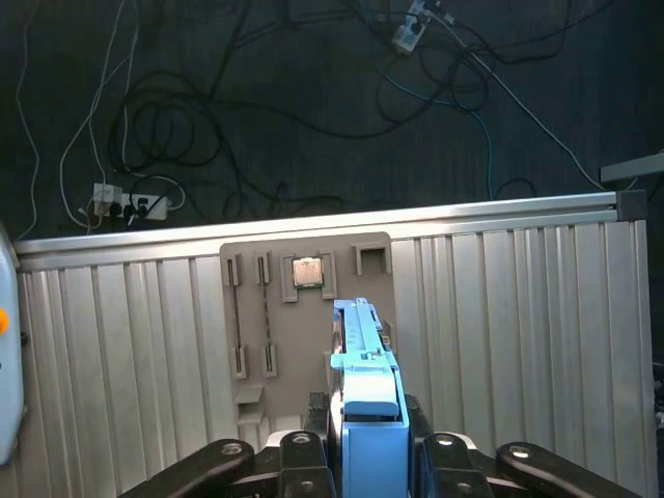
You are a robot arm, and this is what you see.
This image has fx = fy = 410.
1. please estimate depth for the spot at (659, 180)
~136 centimetres.
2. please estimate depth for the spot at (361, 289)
~50 centimetres.
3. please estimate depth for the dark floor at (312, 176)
~133 centimetres.
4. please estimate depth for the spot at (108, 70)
~129 centimetres.
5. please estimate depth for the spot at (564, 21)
~133 centimetres.
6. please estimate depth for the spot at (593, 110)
~135 centimetres.
